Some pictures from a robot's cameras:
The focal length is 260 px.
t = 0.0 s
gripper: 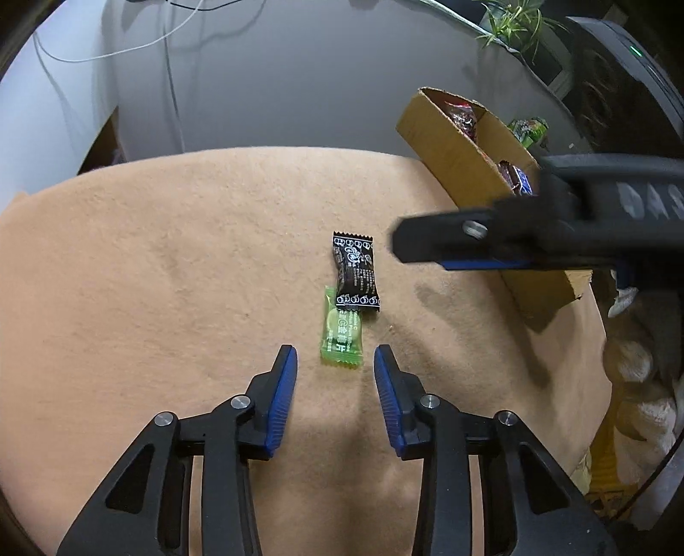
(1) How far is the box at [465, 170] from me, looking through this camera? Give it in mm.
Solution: 200 mm
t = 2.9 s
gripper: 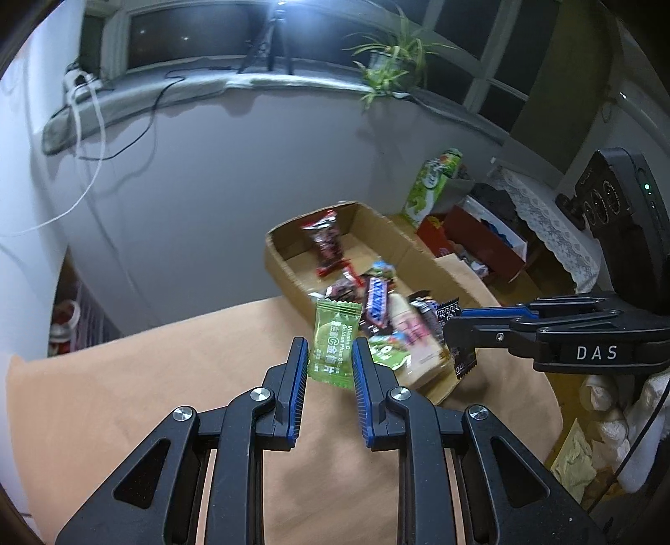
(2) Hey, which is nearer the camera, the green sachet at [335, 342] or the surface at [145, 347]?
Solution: the green sachet at [335, 342]
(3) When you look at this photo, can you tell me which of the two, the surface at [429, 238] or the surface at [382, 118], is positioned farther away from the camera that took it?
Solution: the surface at [429, 238]
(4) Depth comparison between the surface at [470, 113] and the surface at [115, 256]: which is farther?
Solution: the surface at [470, 113]
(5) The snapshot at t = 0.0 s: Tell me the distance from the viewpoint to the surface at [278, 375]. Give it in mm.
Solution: 92 mm
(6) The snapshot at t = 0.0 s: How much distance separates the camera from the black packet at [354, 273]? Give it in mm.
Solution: 157 mm
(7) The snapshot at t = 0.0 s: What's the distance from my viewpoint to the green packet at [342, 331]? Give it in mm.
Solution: 145 mm
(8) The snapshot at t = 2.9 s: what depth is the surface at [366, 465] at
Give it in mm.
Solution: 205 mm
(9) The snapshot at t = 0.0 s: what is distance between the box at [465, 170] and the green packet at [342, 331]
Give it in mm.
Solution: 179 mm
